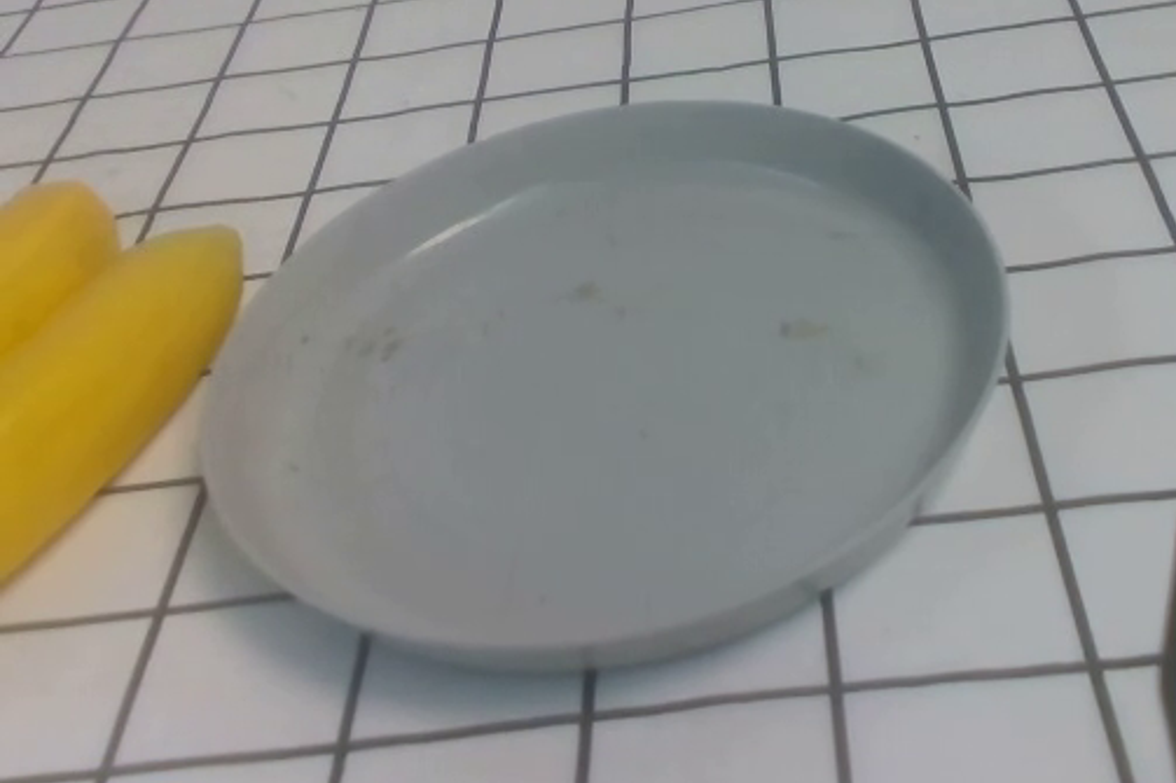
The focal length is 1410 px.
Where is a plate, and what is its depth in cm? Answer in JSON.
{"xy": [620, 377], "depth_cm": 35.6}
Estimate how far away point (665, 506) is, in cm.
31.9
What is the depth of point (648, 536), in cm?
31.3
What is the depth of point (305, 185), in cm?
44.9
